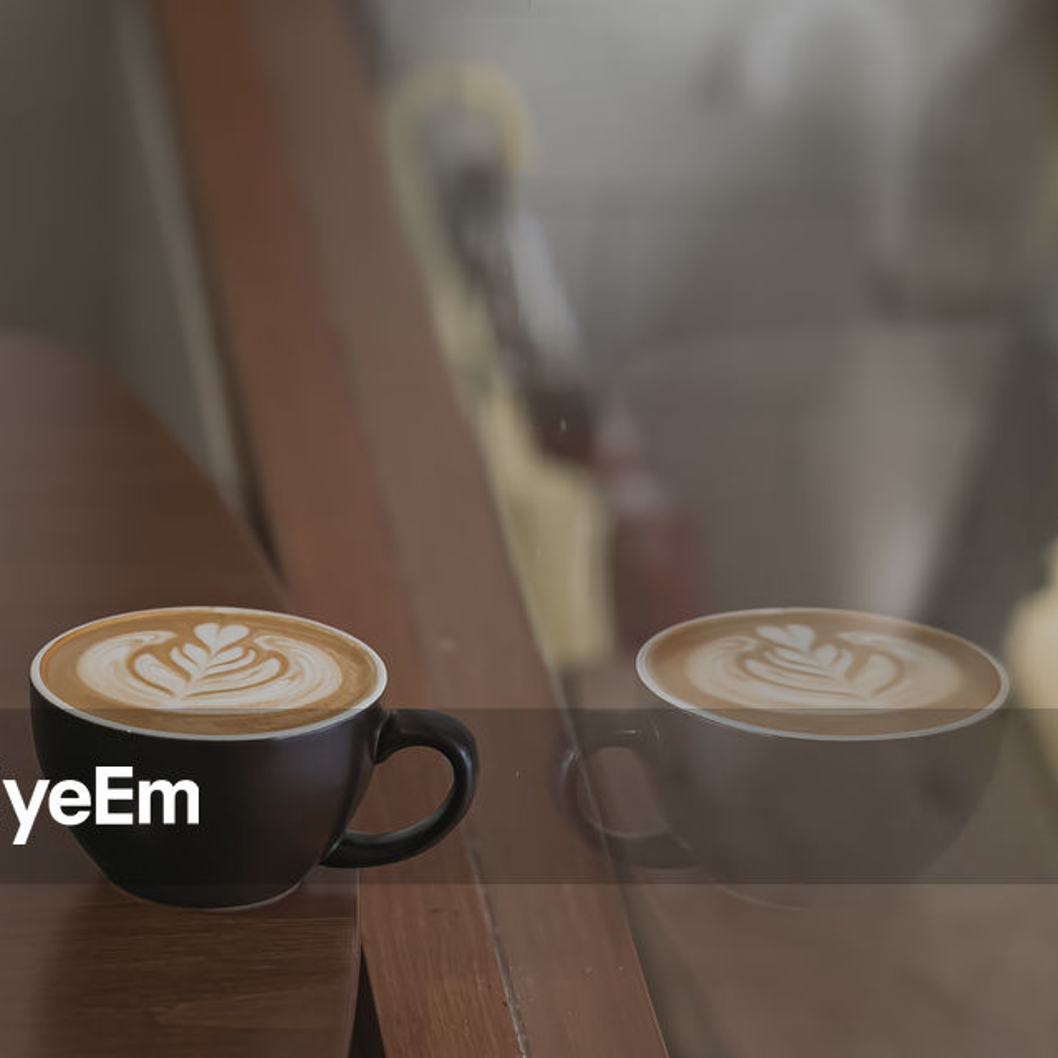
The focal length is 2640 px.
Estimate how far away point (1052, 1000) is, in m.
0.65
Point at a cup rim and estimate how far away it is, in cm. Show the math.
Position in the image: (214, 737)
Edges: (32, 671), (388, 679)
Size in pixels = sqrt((388 - 32)**2 + (679 - 671)**2) = 356 px
Physical size ~ 10.0 cm
Depth = focal length * physical size / size in pixels = 2640 * 10.0 / 356 = 74.2 cm
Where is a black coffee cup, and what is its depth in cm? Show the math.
Position in the image: (249, 793)
Edges: (48, 775), (477, 785)
Size in pixels = sqrt((477 - 48)**2 + (785 - 775)**2) = 429 px
Physical size ~ 11.7 cm
Depth = focal length * physical size / size in pixels = 2640 * 11.7 / 429 = 72.0 cm
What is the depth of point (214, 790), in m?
0.70
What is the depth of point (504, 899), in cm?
82.5
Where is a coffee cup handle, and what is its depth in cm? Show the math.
Position in the image: (441, 817)
Edges: (373, 865), (454, 719)
Size in pixels = sqrt((454 - 373)**2 + (865 - 719)**2) = 167 px
Physical size ~ 4.7 cm
Depth = focal length * physical size / size in pixels = 2640 * 4.7 / 167 = 74.3 cm
